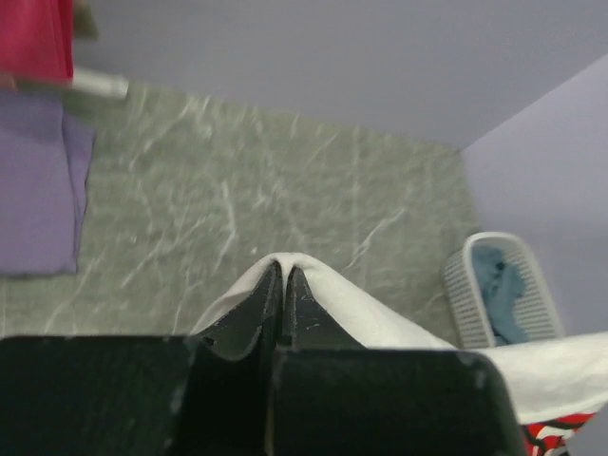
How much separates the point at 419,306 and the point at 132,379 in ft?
2.425

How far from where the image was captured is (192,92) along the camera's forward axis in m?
0.647

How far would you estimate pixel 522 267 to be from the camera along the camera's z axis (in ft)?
2.682

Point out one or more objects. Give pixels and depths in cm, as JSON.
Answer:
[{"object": "plain lavender t-shirt", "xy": [33, 190], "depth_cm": 43.9}, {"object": "crumpled grey-blue t-shirt", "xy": [501, 283], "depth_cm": 77.7}, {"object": "white slotted plastic laundry basket", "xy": [455, 295], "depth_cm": 73.5}]

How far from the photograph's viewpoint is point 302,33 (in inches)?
22.51

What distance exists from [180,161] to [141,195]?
0.285 feet

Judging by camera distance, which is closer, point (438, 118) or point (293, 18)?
point (293, 18)

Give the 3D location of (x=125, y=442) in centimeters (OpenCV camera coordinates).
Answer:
(-1.4, 1.6, 2.9)

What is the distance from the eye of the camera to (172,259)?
525mm

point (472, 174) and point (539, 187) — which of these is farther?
point (472, 174)

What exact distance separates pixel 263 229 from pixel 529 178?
0.641 metres

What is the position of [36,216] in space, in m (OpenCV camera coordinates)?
(-0.313, -0.017, 0.433)

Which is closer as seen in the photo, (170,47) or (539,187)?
(170,47)

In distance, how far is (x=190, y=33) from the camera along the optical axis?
54.0cm

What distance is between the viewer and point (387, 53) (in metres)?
0.637

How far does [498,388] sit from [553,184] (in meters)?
0.942

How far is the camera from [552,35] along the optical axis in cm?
65.5

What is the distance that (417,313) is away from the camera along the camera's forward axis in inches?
27.90
